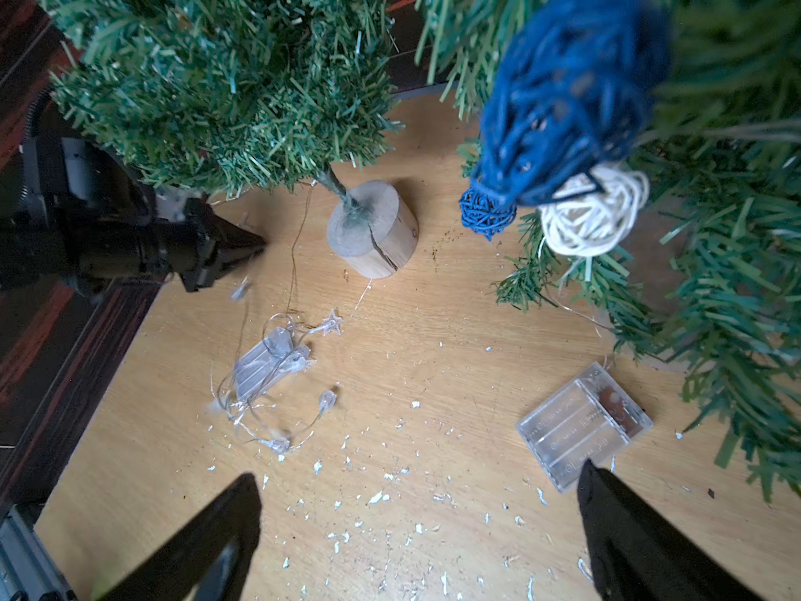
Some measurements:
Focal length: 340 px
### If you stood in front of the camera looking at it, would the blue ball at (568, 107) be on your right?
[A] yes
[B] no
B

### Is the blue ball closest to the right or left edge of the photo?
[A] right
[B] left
A

